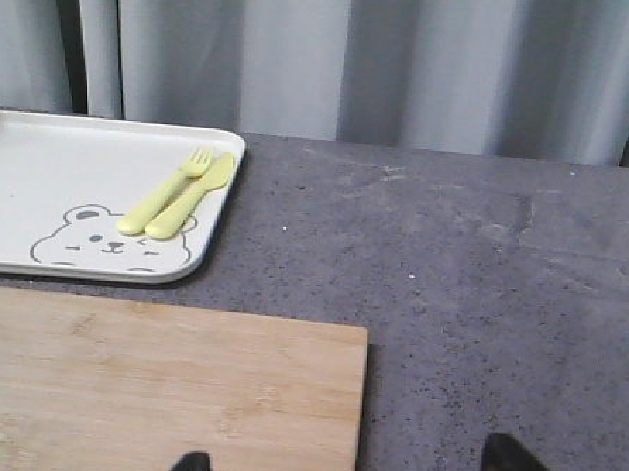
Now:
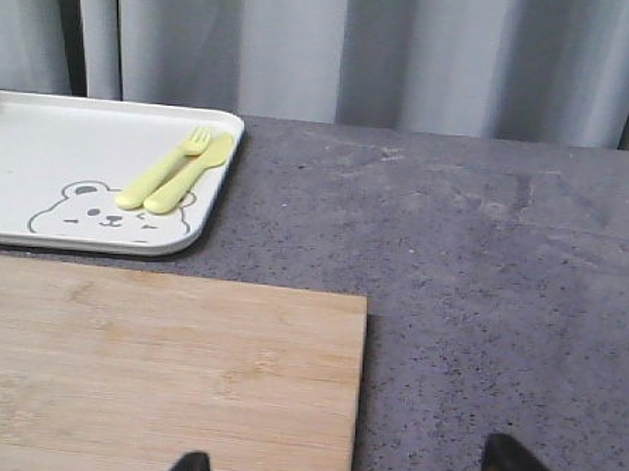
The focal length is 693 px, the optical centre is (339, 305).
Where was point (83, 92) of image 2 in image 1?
[85, 109]
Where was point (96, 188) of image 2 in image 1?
[98, 212]
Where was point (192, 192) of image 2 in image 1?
[193, 216]
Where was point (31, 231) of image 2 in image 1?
[34, 260]
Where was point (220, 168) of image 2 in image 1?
[221, 190]
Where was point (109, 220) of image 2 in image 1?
[110, 247]
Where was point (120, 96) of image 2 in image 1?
[121, 114]
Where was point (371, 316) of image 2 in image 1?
[372, 346]
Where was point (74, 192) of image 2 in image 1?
[75, 217]
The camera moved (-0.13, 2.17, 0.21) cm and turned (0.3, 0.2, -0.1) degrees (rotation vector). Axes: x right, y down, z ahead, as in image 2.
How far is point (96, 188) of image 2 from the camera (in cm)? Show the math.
In image 1: (98, 212)
Lens distortion: small
Corrected for the turn = (98, 212) rotated by (-0.3, -0.2, 0.1) degrees = (96, 215)
Parallax in y = 215 − 188 = 27 px
Pixels from centre = 215 − 305 = -90 px
Depth = (focal length × move down − pixels from centre × move ahead) ÷ parallax = (693 × 2.17 − (-90) × 0.21) ÷ 27 = (1503.81 − (-18.9)) ÷ 27 = 1522.71 ÷ 27 = 56.4 cm
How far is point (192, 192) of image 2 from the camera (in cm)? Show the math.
In image 1: (193, 216)
Lens distortion: small
Corrected for the turn = (193, 216) rotated by (-0.3, -0.2, 0.1) degrees = (191, 219)
Parallax in y = 219 − 192 = 27 px
Pixels from centre = 219 − 305 = -86 px
Depth = (focal length × move down − pixels from centre × move ahead) ÷ parallax = (693 × 2.17 − (-86) × 0.21) ÷ 27 = (1503.81 − (-18.06)) ÷ 27 = 1521.87 ÷ 27 = 56.4 cm
